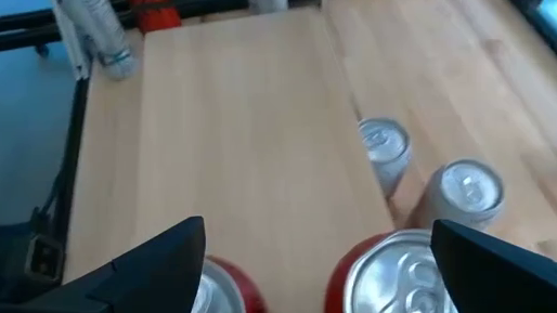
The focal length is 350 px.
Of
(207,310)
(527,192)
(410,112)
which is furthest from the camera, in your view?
(410,112)

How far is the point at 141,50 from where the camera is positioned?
61.0 centimetres

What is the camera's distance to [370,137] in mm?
332

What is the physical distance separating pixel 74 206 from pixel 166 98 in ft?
0.747

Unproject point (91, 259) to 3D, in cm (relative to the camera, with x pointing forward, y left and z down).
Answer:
(42.0, 22.2, 12.2)

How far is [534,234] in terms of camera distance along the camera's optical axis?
38.6 centimetres

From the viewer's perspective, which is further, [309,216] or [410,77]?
[410,77]

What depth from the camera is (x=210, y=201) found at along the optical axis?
282 mm

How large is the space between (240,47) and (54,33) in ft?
1.467

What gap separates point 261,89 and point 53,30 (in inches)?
19.82

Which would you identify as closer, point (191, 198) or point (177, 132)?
point (191, 198)

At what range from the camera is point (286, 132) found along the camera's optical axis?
0.312 meters

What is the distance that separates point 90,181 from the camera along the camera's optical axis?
0.479 metres

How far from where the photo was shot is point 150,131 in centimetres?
32.7

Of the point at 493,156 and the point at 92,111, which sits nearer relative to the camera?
the point at 493,156

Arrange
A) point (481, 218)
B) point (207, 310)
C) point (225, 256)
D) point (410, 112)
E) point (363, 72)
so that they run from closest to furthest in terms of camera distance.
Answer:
point (207, 310) < point (225, 256) < point (481, 218) < point (410, 112) < point (363, 72)

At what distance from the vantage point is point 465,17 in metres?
0.594

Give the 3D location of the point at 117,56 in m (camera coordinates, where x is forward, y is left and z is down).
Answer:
(0.547, 0.243, -0.151)

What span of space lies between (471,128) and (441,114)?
0.146 feet

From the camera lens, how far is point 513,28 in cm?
56.8

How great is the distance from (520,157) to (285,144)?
0.339 m

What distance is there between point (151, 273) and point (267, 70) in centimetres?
30.4

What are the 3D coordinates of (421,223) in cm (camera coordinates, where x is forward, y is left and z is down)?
(34.6, -14.4, 6.8)
